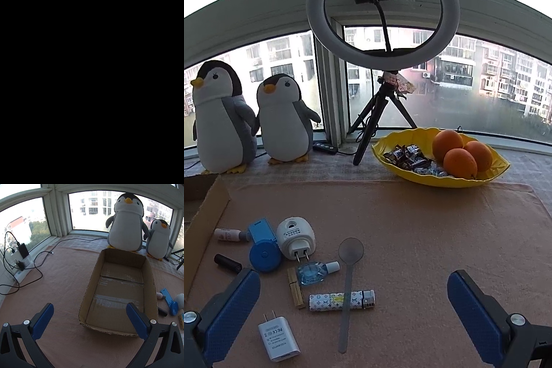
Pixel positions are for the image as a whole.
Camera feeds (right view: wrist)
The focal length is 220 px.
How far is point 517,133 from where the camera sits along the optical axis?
0.601m

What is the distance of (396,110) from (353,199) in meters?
0.305

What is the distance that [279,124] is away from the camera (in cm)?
46.1

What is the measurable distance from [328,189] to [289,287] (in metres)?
0.213

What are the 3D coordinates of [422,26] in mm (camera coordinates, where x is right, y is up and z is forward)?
(132, 366, 413)

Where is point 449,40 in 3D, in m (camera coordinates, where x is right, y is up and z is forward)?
(0.146, 0.256, 0.318)

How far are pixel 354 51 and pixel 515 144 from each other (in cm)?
55.5

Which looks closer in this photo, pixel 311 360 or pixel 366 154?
pixel 311 360

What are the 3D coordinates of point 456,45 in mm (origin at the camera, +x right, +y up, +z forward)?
(232, 359, 464)

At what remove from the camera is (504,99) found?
0.539 metres

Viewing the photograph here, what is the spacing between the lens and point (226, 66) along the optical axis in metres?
0.407

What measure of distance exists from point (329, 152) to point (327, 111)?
0.342 ft

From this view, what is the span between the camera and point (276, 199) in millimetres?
411

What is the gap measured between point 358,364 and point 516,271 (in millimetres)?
267

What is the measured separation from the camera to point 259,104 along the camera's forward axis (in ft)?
1.462

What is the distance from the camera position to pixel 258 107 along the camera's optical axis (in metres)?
0.504

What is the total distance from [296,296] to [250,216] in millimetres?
203

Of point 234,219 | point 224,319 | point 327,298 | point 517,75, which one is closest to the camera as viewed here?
point 224,319

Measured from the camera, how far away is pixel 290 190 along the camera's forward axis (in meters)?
0.431

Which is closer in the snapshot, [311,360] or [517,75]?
[311,360]

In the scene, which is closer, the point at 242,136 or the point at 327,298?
the point at 327,298

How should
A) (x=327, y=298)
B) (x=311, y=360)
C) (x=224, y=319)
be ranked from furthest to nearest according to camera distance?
(x=327, y=298) → (x=311, y=360) → (x=224, y=319)

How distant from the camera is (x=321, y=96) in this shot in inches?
21.07
